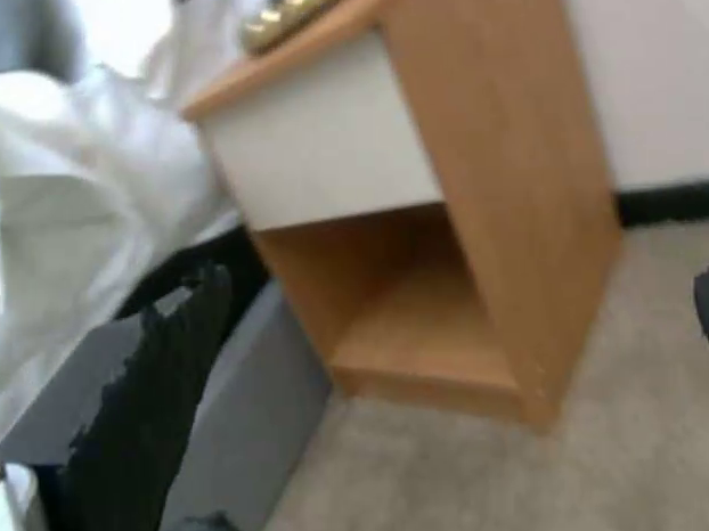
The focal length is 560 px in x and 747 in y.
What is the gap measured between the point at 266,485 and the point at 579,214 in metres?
0.548

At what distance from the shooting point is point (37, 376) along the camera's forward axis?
0.690 m

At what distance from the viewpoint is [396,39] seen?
0.521m

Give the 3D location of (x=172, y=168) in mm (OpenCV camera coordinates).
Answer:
(-259, -106, 839)

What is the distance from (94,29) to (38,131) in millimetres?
234

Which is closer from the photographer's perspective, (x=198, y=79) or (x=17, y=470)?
(x=17, y=470)

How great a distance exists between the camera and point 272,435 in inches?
34.39

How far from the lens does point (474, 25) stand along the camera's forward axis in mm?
596

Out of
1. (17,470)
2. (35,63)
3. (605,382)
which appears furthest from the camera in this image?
(35,63)

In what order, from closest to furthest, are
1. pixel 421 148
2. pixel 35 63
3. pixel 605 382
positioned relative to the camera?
pixel 421 148, pixel 605 382, pixel 35 63

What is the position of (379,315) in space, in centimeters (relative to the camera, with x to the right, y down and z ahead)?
(4.4, 6.2, 93.0)

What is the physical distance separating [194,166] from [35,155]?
250mm

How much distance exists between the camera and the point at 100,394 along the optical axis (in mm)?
84

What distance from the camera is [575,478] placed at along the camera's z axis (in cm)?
60.1

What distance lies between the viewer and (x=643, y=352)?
0.659 metres

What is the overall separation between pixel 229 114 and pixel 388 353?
13.55 inches

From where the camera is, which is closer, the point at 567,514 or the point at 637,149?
the point at 567,514

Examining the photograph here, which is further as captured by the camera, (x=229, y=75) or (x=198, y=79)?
(x=198, y=79)

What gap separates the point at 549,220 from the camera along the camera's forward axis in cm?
67.8

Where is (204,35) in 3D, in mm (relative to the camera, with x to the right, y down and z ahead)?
(-235, -275, 923)

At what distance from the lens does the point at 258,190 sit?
2.538 ft

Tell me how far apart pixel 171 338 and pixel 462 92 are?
1.719 feet

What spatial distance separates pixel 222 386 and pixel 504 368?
406 mm
